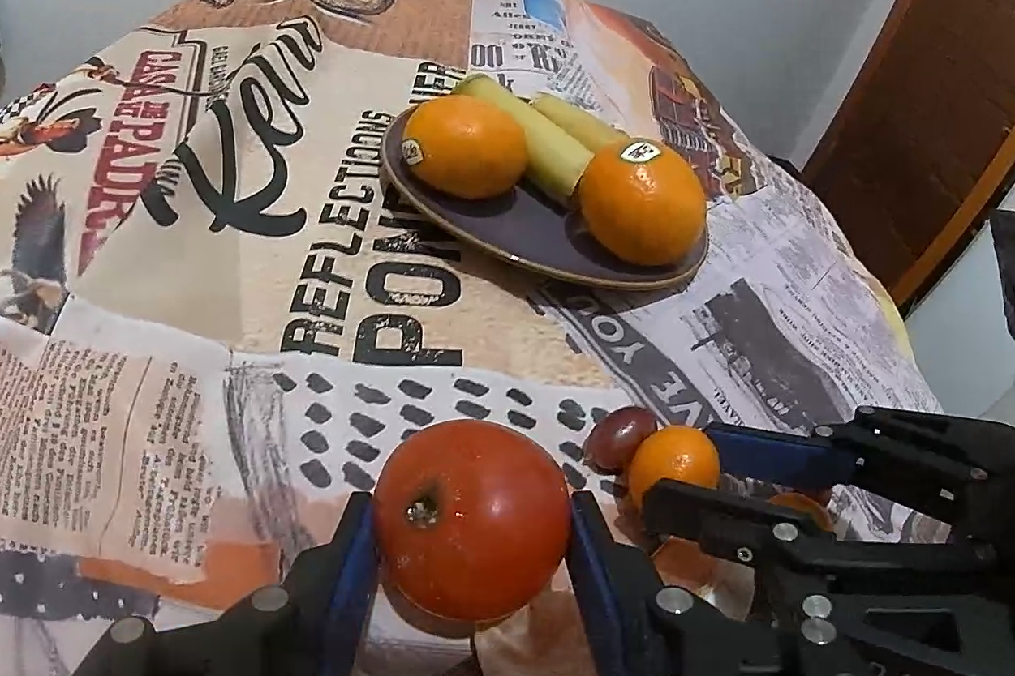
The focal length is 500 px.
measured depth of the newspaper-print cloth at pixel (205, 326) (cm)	17
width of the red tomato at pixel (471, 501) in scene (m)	0.04
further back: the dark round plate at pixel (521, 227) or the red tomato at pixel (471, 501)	dark round plate
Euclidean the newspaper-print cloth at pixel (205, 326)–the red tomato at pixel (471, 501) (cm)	14
